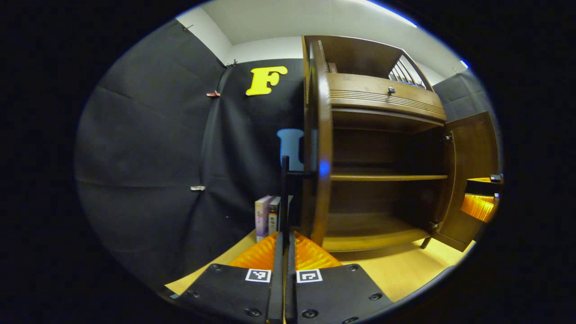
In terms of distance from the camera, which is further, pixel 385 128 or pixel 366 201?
pixel 366 201

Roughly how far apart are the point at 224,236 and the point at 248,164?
615mm

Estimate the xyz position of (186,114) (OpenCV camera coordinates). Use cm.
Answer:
(-55.1, -30.6, 61.2)

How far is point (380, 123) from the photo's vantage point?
0.45 meters

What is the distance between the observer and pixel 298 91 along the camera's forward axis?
86.6 centimetres

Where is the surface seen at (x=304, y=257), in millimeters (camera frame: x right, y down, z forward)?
(12, 70, 76)

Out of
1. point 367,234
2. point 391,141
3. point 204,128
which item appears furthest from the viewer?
point 204,128

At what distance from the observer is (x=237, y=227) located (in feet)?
2.76

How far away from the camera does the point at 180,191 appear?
58.0 cm

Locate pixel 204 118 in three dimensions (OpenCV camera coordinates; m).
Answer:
(-0.520, -0.333, 0.777)

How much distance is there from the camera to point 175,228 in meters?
0.49

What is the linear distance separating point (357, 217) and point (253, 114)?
0.94 m

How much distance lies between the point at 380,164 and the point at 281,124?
2.055ft

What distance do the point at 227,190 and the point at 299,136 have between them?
584 millimetres

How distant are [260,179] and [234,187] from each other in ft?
0.59

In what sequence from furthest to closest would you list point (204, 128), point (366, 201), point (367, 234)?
point (204, 128) > point (366, 201) > point (367, 234)

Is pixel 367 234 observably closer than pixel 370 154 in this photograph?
Yes

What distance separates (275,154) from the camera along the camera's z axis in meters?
0.87

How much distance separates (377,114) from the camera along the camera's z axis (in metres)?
0.35

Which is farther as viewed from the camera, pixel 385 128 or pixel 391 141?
pixel 391 141

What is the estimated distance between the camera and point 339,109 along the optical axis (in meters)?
0.37

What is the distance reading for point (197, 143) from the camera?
0.73 meters

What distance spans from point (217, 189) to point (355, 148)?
84.8 centimetres
